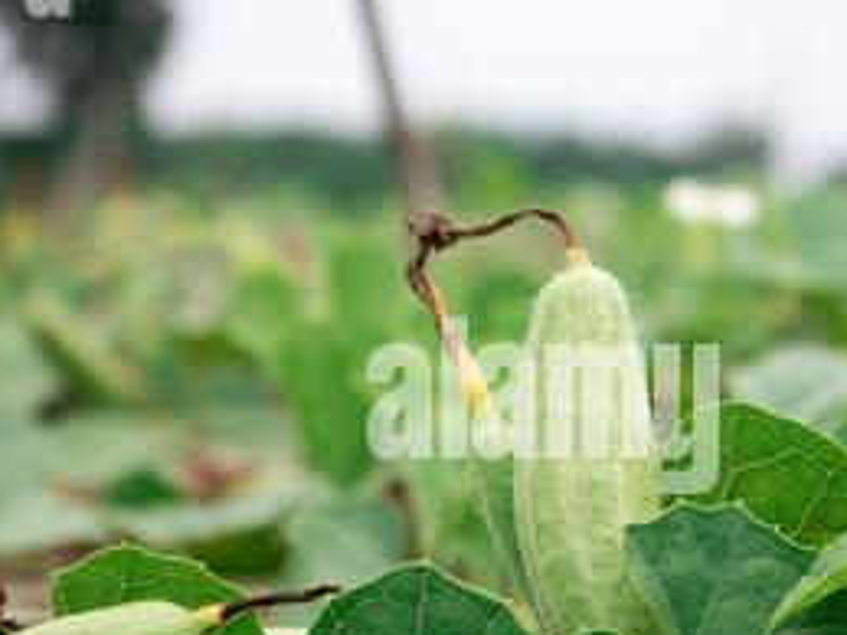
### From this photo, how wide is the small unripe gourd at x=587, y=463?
A gripper closing on the small unripe gourd at x=587, y=463 needs an opening of about 31 mm.

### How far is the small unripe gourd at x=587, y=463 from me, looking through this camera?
Looking through the camera, the small unripe gourd at x=587, y=463 is about 600 mm away.

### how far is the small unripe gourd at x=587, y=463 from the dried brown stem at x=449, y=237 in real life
A straight line from the dried brown stem at x=449, y=237 to the small unripe gourd at x=587, y=463 would be 62 mm long.

